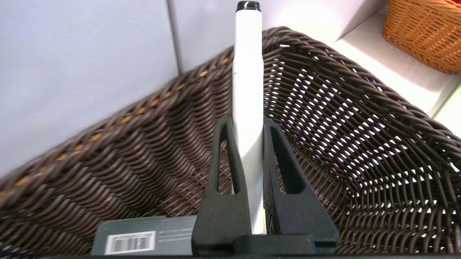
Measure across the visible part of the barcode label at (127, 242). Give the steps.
Real size ~ 3.6 cm
Opposite edges: (105, 245), (155, 240)
Size in pixels = sqrt((155 - 105)**2 + (245 - 240)**2) = 50 px
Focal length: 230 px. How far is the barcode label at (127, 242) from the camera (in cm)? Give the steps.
Distance = focal length * real size / size in pixels = 230 * 3.6 / 50 = 16.6 cm
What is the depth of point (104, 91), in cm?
13.6
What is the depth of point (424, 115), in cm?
16.9
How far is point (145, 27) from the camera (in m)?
0.13
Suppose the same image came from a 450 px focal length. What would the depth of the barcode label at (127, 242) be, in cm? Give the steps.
Distance = focal length * real size / size in pixels = 450 * 3.6 / 50 = 32.4 cm
